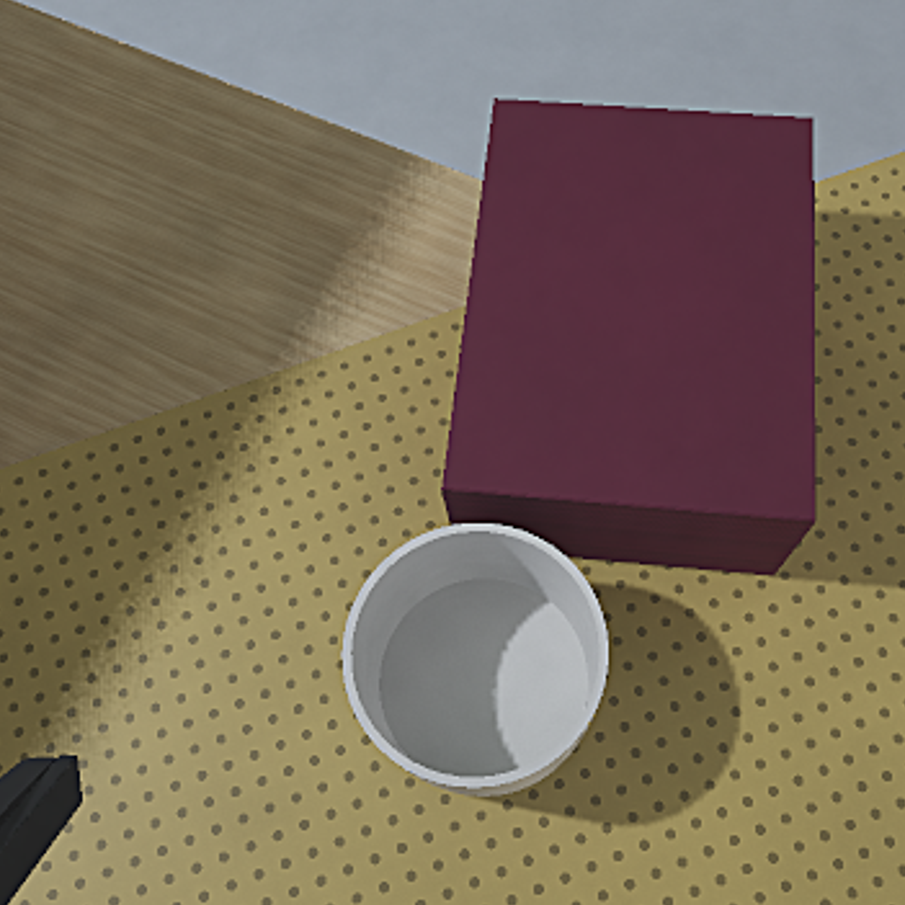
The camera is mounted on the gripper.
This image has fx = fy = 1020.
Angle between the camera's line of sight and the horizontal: 67°
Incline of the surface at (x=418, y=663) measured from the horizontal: 0°
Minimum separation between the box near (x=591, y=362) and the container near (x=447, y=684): 0.4 in
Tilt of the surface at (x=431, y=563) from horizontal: 89°
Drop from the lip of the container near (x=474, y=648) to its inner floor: 2.3 in
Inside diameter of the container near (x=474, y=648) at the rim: 3.4 in
